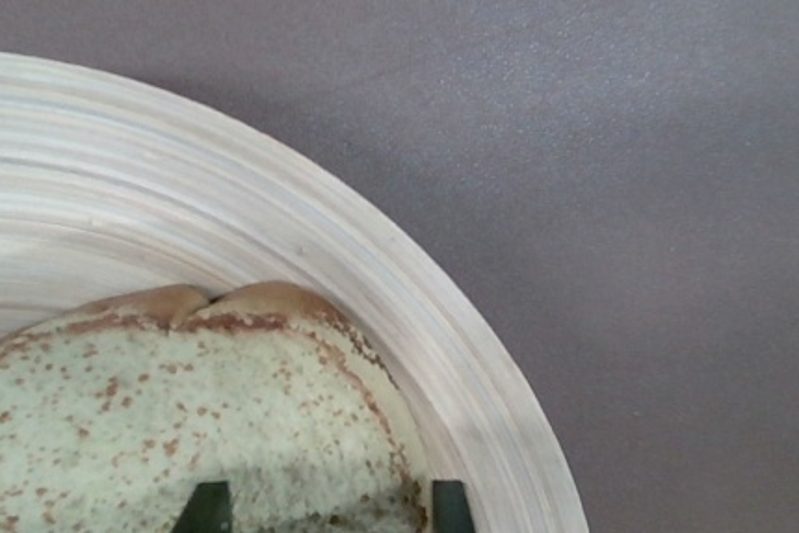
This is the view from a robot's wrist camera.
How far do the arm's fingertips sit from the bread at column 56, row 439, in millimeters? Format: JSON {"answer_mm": 62}
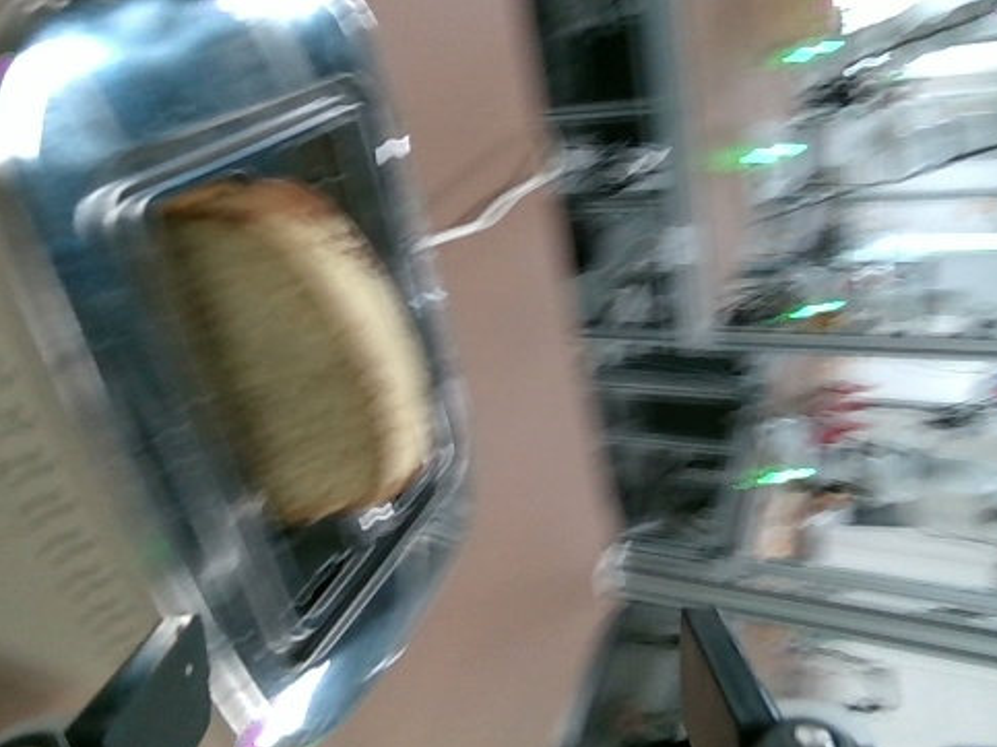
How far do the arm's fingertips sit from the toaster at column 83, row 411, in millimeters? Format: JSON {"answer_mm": 99}
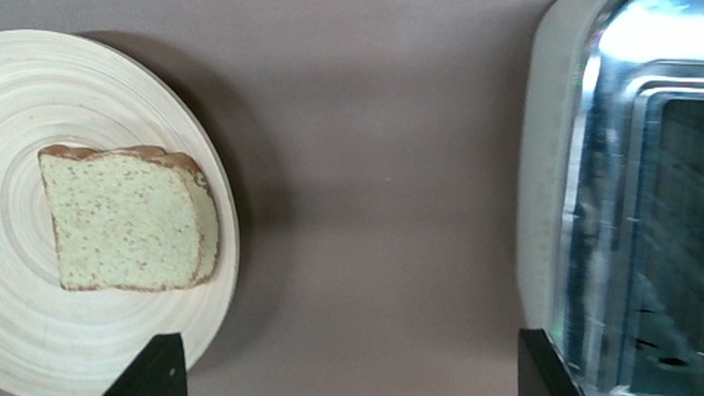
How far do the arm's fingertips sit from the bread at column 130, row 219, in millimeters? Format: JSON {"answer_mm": 310}
